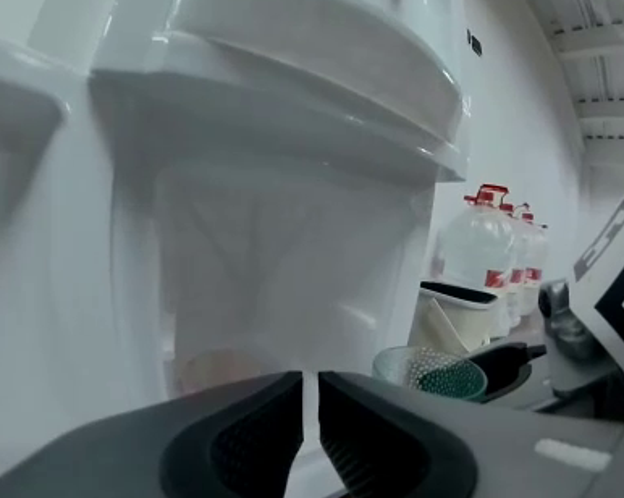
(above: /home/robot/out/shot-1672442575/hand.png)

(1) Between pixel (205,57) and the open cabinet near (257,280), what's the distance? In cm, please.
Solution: 28.9
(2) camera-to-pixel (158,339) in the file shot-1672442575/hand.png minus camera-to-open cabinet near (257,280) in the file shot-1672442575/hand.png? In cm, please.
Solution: -19.0
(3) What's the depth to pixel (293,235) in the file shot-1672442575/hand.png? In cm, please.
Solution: 35.8
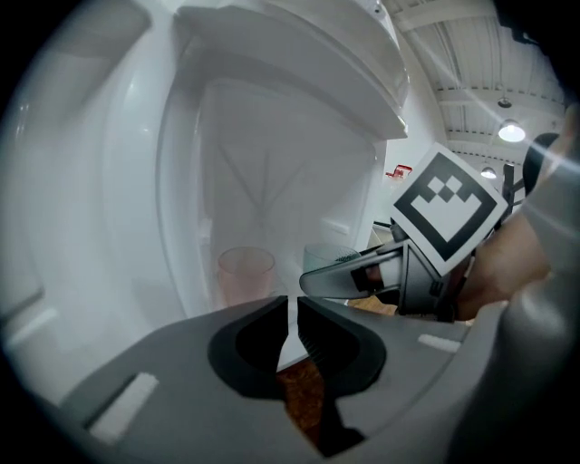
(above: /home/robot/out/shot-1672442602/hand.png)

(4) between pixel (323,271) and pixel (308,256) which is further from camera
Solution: pixel (308,256)
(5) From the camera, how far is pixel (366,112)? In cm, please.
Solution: 12.6
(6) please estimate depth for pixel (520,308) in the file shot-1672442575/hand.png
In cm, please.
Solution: 91.5
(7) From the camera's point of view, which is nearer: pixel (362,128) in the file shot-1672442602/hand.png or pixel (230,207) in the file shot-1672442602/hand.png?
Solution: pixel (362,128) in the file shot-1672442602/hand.png
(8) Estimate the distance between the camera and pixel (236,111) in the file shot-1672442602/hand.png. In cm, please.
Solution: 18.7
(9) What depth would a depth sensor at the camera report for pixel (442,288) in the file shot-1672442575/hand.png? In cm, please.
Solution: 66.5
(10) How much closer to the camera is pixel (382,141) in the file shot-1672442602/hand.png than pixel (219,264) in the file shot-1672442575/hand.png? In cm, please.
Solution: 13.2
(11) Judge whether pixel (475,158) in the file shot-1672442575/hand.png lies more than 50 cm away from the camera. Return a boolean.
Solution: True
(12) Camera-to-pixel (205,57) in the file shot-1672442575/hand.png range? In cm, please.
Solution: 9.0
